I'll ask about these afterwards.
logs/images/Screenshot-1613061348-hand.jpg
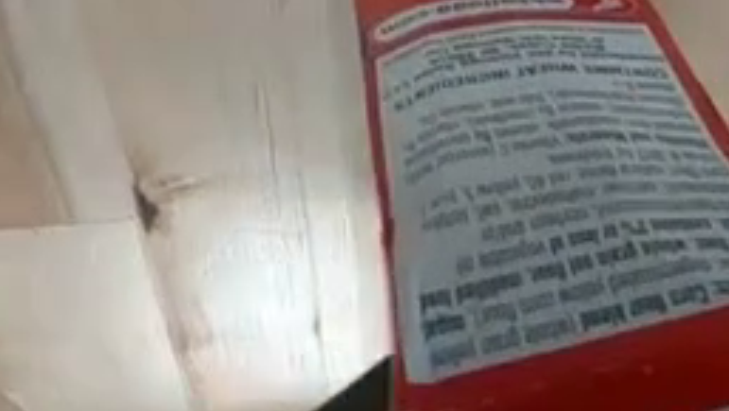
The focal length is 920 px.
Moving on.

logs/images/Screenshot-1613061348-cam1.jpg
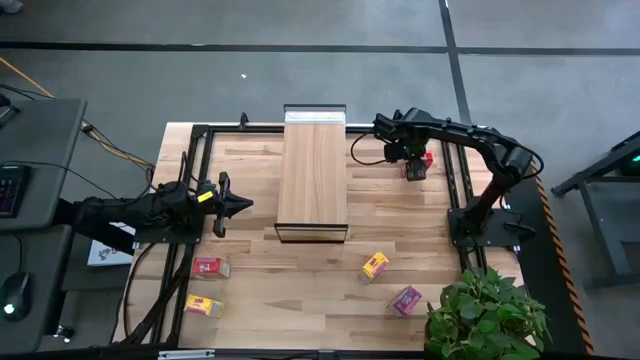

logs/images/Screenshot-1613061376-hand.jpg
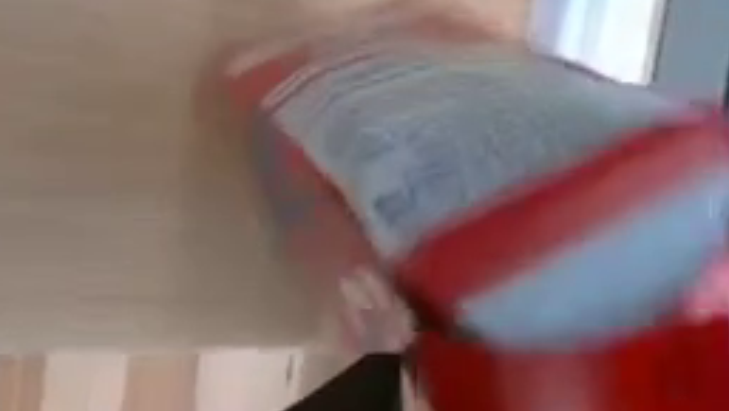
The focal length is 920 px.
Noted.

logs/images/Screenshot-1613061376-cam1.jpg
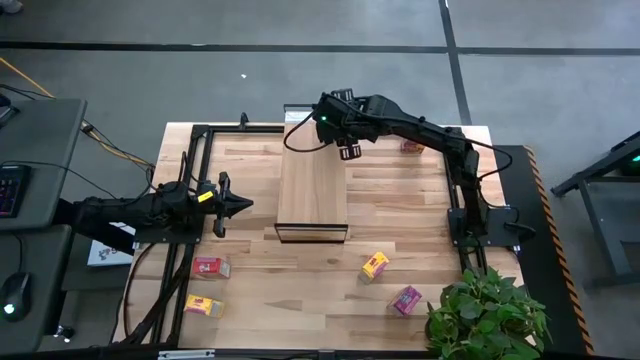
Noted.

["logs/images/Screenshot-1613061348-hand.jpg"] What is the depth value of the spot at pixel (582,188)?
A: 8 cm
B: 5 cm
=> A
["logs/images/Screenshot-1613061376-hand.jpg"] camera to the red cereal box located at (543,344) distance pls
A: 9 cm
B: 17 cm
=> A
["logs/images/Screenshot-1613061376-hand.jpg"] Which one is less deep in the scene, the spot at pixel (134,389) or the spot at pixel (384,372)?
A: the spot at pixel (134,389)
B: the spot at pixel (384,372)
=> B
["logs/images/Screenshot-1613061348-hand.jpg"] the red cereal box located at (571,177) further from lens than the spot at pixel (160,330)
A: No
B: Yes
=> A
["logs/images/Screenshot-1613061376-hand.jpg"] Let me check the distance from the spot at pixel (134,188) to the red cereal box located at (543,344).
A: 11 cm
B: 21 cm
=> A
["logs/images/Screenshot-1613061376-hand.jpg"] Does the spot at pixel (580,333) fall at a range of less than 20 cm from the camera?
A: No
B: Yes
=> B
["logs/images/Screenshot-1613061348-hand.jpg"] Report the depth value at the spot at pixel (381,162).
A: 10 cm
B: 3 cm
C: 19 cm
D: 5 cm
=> A
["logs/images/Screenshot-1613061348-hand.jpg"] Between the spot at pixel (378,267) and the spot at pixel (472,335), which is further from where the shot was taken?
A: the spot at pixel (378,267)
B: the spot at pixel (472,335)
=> A
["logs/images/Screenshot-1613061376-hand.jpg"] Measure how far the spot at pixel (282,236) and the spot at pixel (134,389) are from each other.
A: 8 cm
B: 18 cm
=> B
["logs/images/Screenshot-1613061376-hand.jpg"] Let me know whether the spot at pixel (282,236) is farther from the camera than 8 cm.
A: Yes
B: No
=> A
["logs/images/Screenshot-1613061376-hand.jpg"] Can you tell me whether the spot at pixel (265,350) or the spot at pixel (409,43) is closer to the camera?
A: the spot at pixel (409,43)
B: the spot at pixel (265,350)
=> A
